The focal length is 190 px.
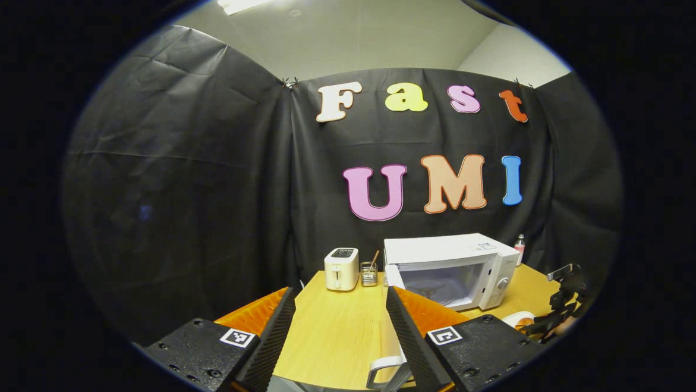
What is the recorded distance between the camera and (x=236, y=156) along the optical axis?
2.100 ft

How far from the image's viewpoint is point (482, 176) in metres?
0.799

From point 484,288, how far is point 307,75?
5.287ft

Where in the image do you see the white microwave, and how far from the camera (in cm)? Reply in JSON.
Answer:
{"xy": [483, 266], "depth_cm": 41.6}

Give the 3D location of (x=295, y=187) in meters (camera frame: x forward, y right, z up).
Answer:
(0.987, -0.279, 0.056)

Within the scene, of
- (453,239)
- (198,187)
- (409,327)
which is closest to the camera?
(409,327)

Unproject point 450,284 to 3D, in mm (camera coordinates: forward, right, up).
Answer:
(566, 389, -369)

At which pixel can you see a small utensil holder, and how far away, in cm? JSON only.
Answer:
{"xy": [368, 273], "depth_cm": 74.1}

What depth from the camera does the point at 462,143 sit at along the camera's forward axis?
82.1cm

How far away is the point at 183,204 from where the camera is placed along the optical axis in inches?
15.79

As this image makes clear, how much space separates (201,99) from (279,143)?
1.700 ft

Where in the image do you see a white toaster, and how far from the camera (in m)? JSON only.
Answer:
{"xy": [341, 268], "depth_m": 0.665}

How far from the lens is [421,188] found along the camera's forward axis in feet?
2.848

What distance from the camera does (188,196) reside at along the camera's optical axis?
0.421 metres

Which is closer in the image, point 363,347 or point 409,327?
point 409,327

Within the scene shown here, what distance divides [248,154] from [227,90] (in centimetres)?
34.6

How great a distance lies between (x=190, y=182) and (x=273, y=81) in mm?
842

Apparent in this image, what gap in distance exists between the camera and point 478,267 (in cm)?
44.2

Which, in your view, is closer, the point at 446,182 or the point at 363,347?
the point at 363,347

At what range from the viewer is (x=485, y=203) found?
0.797m
